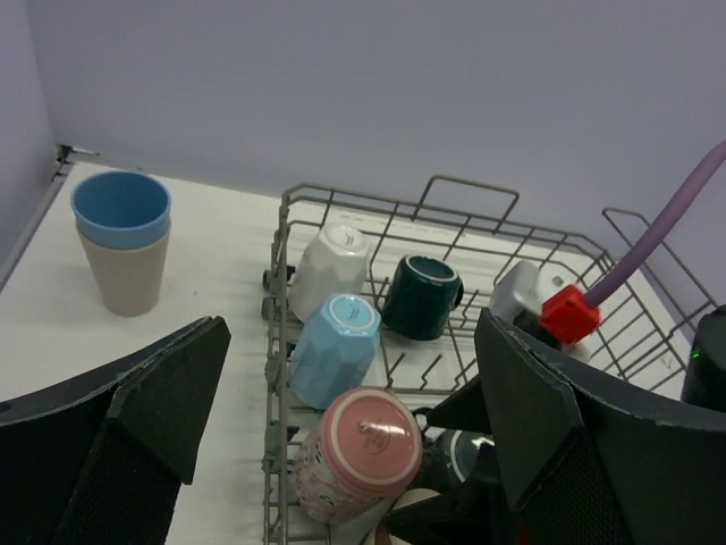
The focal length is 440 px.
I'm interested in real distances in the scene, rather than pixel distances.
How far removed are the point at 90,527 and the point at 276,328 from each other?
0.490m

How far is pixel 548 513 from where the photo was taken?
0.300 feet

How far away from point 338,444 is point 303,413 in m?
0.166

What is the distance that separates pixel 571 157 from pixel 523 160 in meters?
0.090

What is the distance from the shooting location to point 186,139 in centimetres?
67.9

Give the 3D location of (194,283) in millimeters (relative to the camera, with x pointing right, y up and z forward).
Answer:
(-229, -10, 575)

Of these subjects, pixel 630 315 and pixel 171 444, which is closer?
pixel 171 444

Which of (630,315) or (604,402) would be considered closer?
(604,402)

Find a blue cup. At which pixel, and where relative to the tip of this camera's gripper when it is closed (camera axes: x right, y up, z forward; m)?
[123,207], offset (-0.250, 0.096, 0.311)

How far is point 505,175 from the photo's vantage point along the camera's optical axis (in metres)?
0.808

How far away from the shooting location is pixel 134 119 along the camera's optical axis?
64.6 cm

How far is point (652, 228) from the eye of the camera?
174 mm

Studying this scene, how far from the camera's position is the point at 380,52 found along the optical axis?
62.0 cm

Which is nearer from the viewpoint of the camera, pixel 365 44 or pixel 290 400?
pixel 290 400

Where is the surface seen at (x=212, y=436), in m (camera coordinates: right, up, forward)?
(-0.163, -0.166, 0.456)

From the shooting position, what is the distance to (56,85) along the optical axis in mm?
596

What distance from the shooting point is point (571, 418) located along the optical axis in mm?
81
